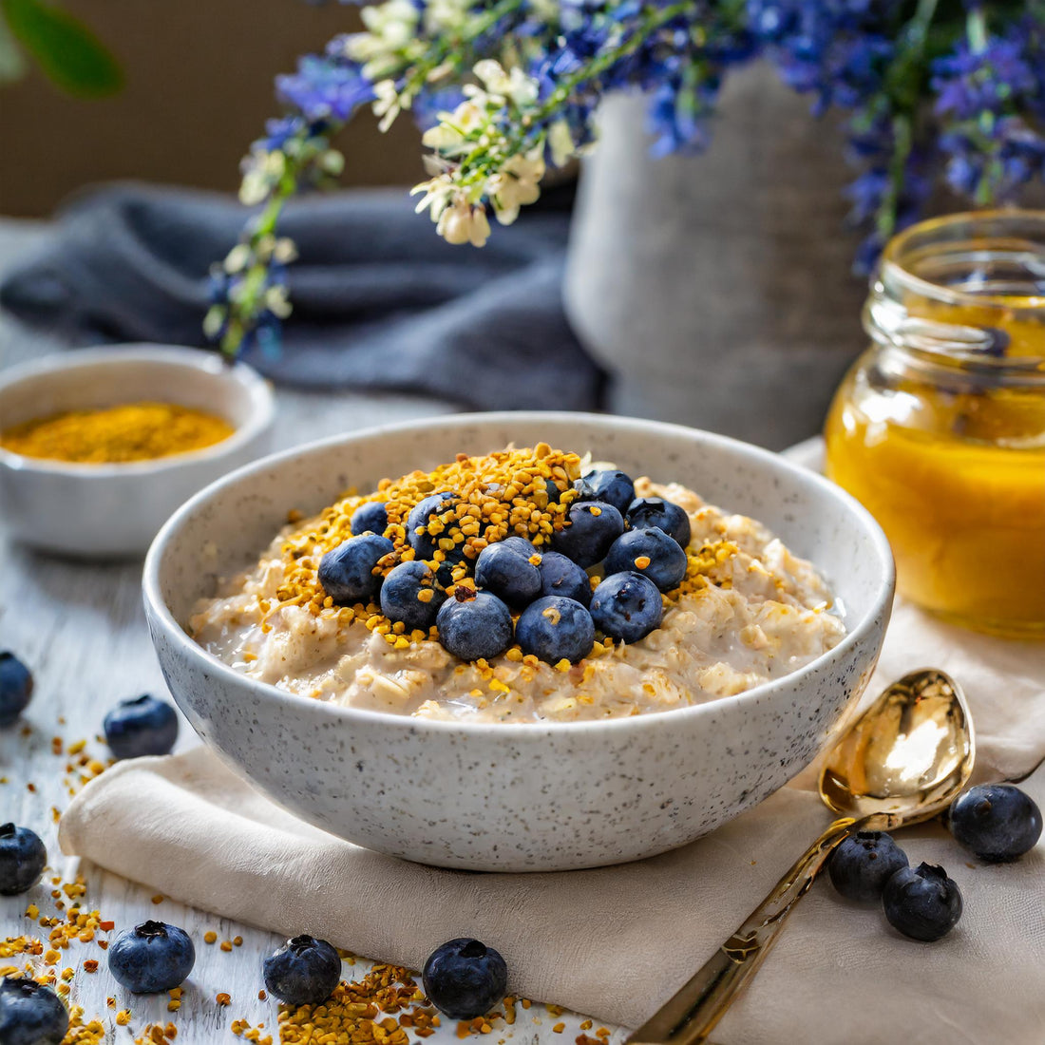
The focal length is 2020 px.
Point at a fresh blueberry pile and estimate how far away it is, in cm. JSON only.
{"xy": [522, 573], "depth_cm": 40.0}
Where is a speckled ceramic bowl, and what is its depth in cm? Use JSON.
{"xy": [515, 764], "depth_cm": 36.7}
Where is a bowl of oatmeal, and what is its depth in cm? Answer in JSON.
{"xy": [521, 634], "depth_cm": 39.7}
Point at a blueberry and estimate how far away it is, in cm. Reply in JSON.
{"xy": [152, 958], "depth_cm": 38.7}
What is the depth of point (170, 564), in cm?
43.5
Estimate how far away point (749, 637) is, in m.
0.408
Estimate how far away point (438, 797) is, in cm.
37.4
